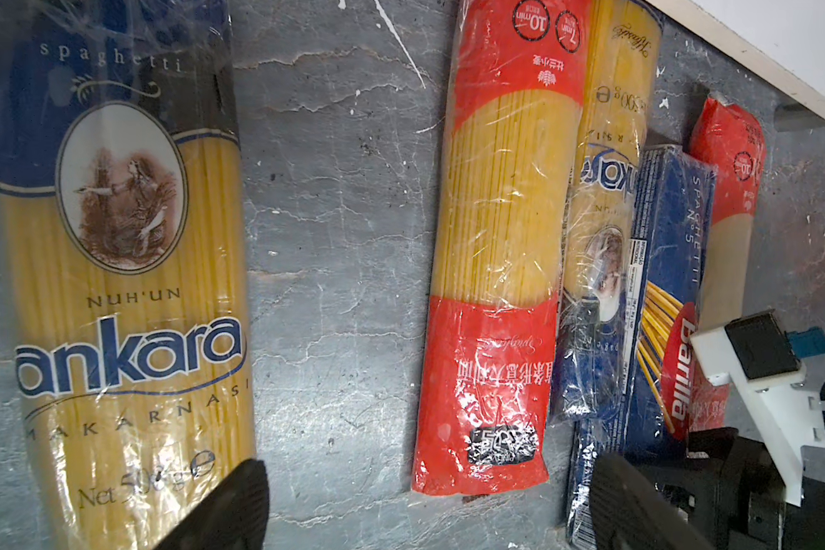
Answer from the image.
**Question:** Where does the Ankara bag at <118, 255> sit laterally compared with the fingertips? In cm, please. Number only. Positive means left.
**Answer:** 11.0

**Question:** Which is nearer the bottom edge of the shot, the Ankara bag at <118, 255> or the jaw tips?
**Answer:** the jaw tips

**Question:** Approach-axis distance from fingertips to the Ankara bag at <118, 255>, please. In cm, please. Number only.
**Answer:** 7.3

